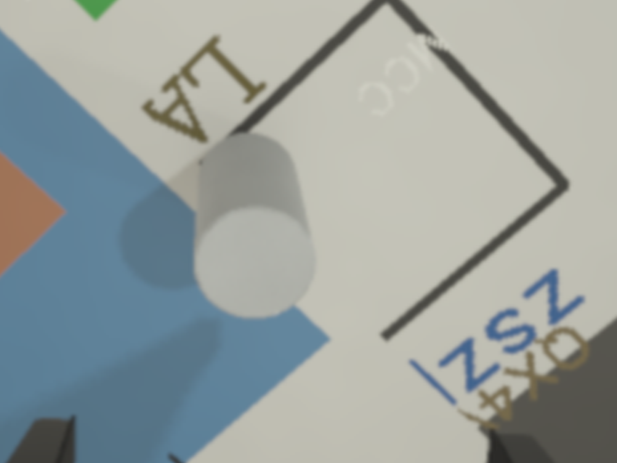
> How far is the surface at (230, 429) from the cylinder at (251, 227)?
Options: 0.21 m | 0.10 m | 0.05 m
0.10 m
> How far away does the cylinder at (251, 227) sit from the point where this was shot?
Options: 0.15 m | 0.22 m
0.22 m
> Of the two, the surface at (230, 429) and the surface at (277, 3), which is closest to the camera?
Options: the surface at (230, 429) | the surface at (277, 3)
the surface at (277, 3)
> Can you measure the surface at (581, 145) to the surface at (277, 3)?
Options: 0.09 m | 0.04 m
0.09 m
> Estimate the camera's range to the surface at (581, 145).
Options: 0.18 m | 0.27 m
0.27 m
> Please compute the straight-line distance between the surface at (43, 113) and the surface at (533, 403).
Options: 0.09 m | 0.05 m | 0.17 m
0.17 m
